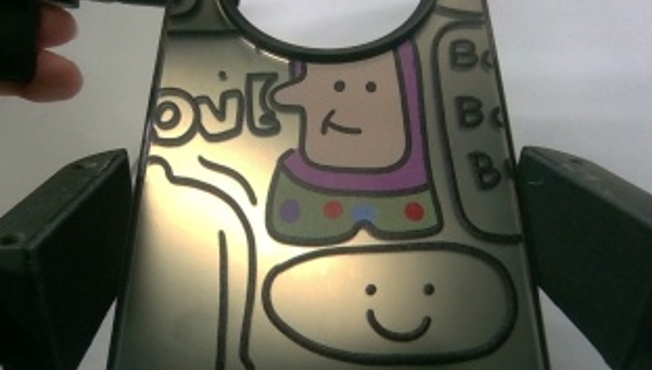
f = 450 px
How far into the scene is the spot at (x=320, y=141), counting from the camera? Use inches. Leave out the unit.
3.2
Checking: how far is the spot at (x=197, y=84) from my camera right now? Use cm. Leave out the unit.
8.4
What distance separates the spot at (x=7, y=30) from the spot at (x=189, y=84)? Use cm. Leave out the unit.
10.1
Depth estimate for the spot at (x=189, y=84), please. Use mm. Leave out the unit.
84
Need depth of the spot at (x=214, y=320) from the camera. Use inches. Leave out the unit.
3.0
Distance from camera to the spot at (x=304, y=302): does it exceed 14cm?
nope
